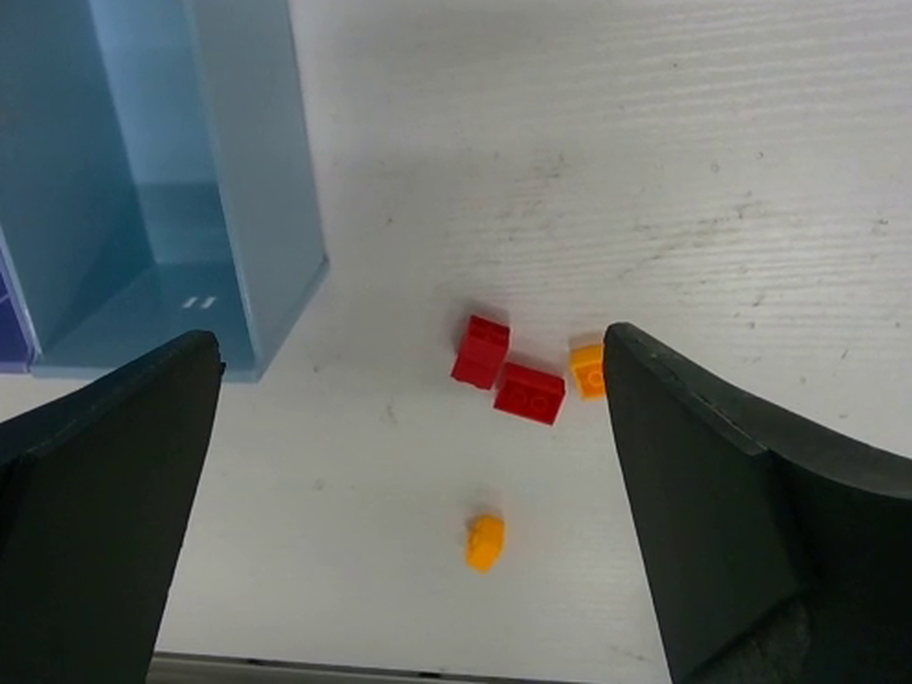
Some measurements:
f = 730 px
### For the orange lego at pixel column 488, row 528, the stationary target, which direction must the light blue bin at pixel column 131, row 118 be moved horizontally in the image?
Right.

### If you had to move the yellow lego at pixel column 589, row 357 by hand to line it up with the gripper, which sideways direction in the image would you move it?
Left.

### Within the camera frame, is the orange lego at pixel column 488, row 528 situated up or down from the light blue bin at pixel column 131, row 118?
Down.

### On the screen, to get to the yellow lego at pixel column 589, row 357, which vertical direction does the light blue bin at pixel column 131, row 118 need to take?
Down.

